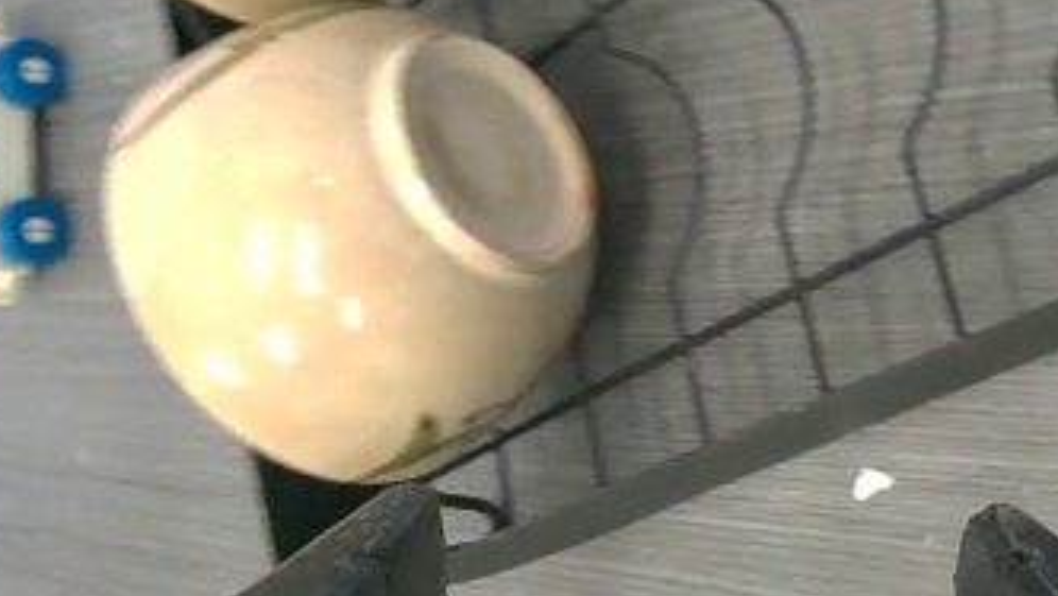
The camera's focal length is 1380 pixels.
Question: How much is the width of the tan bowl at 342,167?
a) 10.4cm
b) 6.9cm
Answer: a

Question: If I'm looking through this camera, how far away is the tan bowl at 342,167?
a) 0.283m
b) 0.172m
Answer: a

